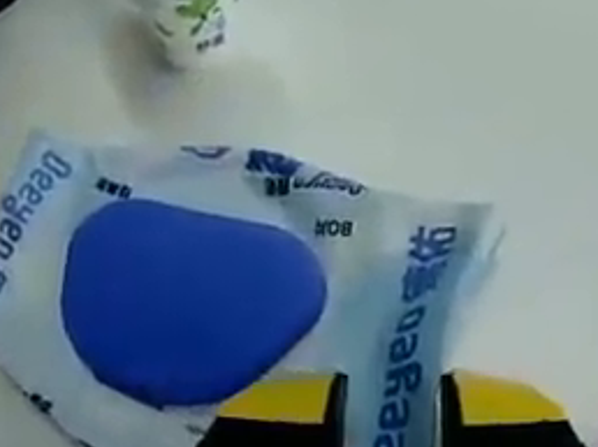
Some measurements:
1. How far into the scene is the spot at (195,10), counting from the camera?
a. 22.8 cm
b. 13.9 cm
a
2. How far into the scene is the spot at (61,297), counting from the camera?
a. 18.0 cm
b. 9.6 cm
a
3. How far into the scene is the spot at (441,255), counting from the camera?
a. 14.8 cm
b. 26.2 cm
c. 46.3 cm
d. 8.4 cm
a
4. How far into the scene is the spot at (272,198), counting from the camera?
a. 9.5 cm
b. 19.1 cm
b
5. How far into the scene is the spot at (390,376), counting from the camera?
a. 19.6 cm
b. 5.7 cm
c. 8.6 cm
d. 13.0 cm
d
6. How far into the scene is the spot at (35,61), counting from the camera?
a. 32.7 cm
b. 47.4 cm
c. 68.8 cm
a
